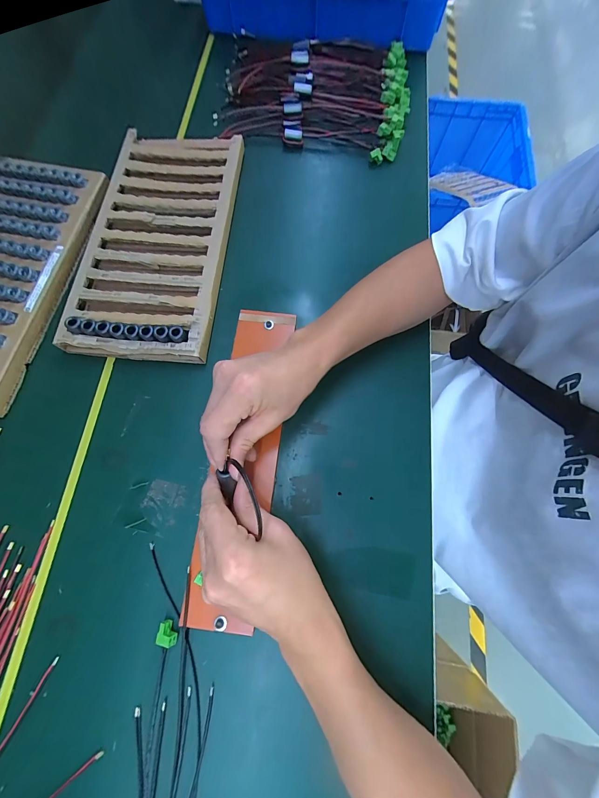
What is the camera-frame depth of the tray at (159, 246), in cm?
39.8
